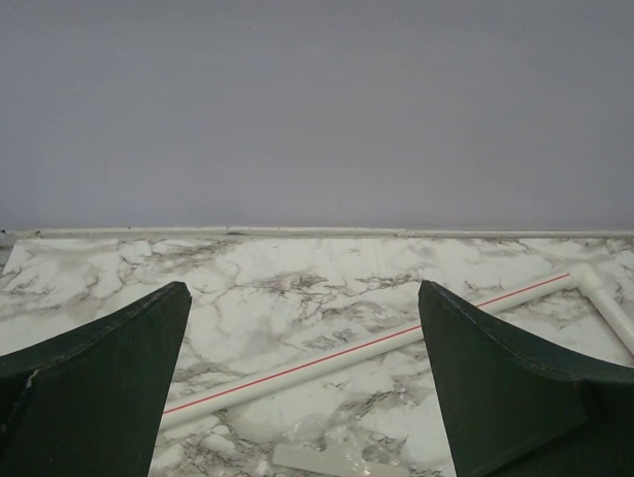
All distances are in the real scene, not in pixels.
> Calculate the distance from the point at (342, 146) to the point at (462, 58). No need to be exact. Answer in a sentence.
Measured in 3D, the distance from the point at (342, 146) to the point at (462, 58) is 6 inches.
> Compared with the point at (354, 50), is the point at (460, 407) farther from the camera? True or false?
False
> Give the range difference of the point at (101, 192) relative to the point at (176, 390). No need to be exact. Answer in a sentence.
The depth of the point at (101, 192) exceeds that of the point at (176, 390) by 3 inches.
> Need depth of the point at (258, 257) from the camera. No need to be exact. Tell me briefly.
The camera depth at the point at (258, 257) is 23 inches.
